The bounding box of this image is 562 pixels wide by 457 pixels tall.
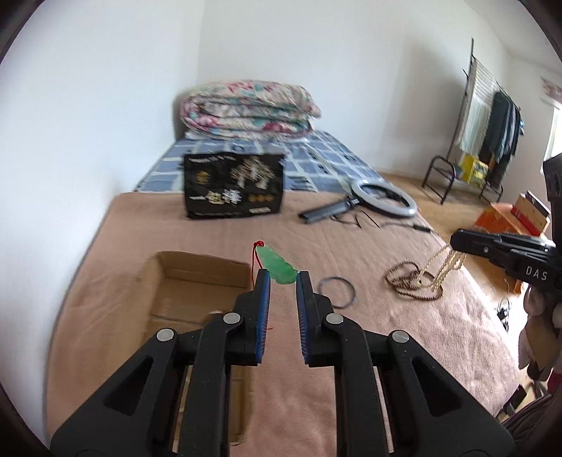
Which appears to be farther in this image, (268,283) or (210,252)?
(210,252)

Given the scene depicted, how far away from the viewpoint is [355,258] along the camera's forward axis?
1.446 feet

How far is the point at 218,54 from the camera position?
1099 mm

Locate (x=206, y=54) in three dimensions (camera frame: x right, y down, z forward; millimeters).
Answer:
(-513, -1133, 1079)

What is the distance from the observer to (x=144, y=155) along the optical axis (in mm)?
650

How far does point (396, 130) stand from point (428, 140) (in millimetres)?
466

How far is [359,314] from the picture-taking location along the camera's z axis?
326mm

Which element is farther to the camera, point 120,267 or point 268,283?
point 120,267

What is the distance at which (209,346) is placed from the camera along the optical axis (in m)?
0.061

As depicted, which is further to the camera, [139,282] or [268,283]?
[139,282]

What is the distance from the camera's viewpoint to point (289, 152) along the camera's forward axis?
3.223ft

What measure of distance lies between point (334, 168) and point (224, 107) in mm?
616

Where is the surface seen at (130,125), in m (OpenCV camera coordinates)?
(-0.472, -0.299, 0.505)

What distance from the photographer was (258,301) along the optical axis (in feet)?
0.292

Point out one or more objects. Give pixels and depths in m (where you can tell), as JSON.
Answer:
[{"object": "thin dark bangle", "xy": [337, 292]}, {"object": "folded floral quilt", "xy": [246, 109], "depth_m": 0.984}, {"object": "pink blanket", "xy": [445, 340], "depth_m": 0.274}, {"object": "cream pearl necklace", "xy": [444, 265]}, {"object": "green jade pendant", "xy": [278, 266], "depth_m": 0.129}, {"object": "clothes rack", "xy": [492, 134]}]

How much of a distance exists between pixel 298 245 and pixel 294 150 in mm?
681

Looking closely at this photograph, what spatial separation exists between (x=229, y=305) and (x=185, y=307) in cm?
6.9

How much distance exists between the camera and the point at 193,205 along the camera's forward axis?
1.480 feet
